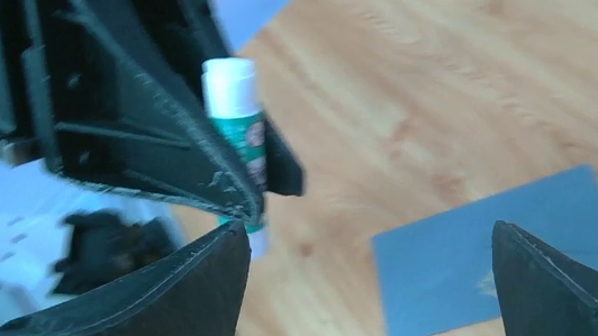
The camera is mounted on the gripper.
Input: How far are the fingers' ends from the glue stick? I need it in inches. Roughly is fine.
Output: 2 inches
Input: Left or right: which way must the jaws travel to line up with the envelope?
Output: right
